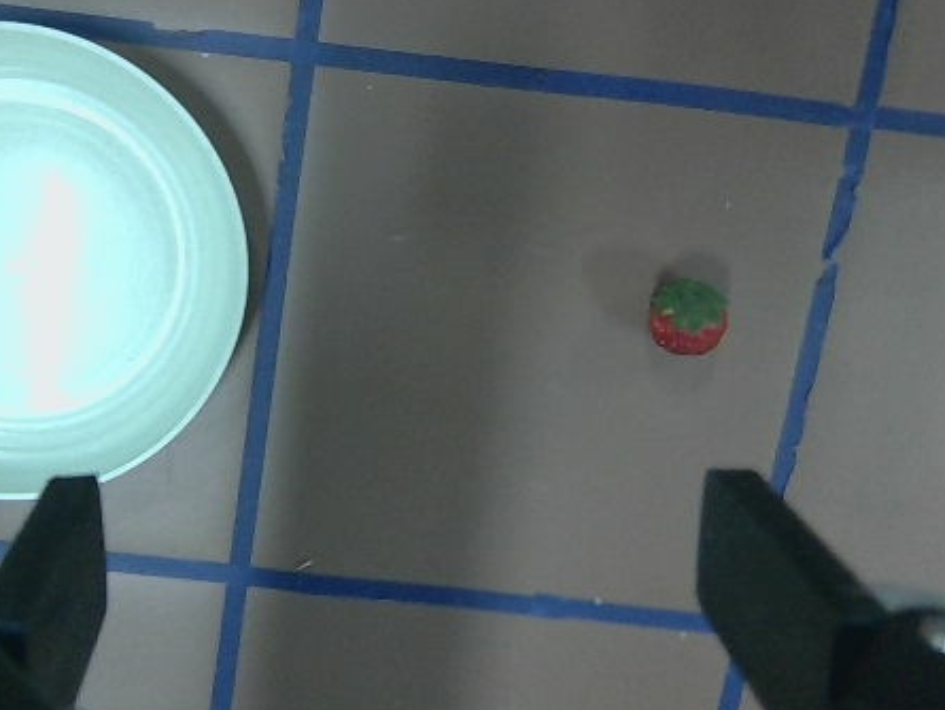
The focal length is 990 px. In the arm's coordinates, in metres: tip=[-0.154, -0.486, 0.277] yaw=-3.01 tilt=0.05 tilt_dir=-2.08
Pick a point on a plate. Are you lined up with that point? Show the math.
Plate: pixel (5, 249)
Going straight down, the gripper lands at: (349, 242)
Gap right in the image ≈ -0.147 m
Gap up in the image ≈ -0.001 m
Image right, in the arm's axes = (cos(yaw), sin(yaw)) = (cos(-3.01), sin(-3.01)) = (-0.991, -0.131)
Image up, in the arm's axes = (-sin(yaw), cos(yaw)) = (0.131, -0.991)
Move = gap right × image right + gap up × image up = -0.147 × (-0.991, -0.131) + (-0.001) × (0.131, -0.991) = (0.146, 0.020) m
Target = tip + move = (-0.154, -0.486) + (0.146, 0.020) = (-0.008, -0.466) m
Distance to move = √(0.146² + 0.020²) = 0.147 m
Lined up (within 0.02 m)? 0.147 ≥ 0.02, so no
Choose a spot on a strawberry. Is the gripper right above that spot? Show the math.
Strawberry: pixel (689, 319)
Going straight down, the gripper lands at: (349, 242)
Gap right in the image ≈ 0.138 m
Gap up in the image ≈ -0.029 m
Image right, in the arm's axes = (cos(yaw), sin(yaw)) = (cos(-3.01), sin(-3.01)) = (-0.991, -0.131)
Image up, in the arm's axes = (-sin(yaw), cos(yaw)) = (0.131, -0.991)
Move = gap right × image right + gap up × image up = 0.138 × (-0.991, -0.131) + (-0.029) × (0.131, -0.991) = (-0.141, 0.011) m
Target = tip + move = (-0.154, -0.486) + (-0.141, 0.011) = (-0.295, -0.475) m
Distance to move = √((-0.141)² + 0.011²) = 0.141 m
Lined up (within 0.02 m)? 0.141 ≥ 0.02, so no
